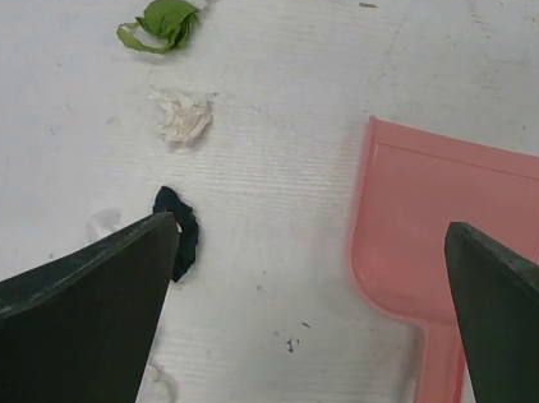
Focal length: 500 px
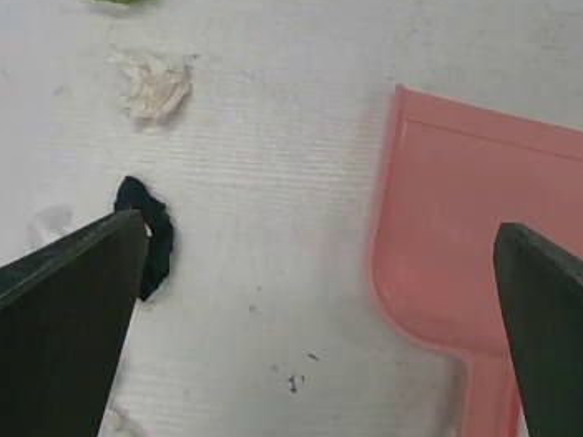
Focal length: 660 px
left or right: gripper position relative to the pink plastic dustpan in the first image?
left
